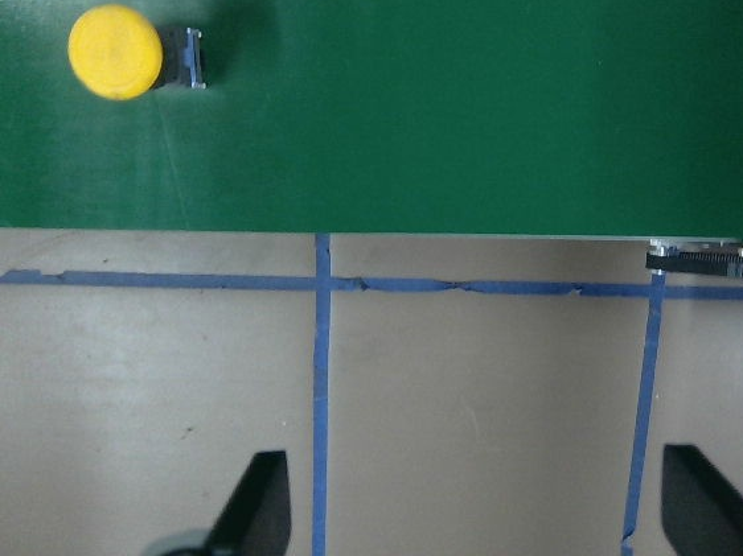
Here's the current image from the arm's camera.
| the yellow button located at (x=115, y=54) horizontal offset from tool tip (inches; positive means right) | -6 |
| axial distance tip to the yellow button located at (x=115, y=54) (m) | 0.15 |
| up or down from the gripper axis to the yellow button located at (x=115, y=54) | up |
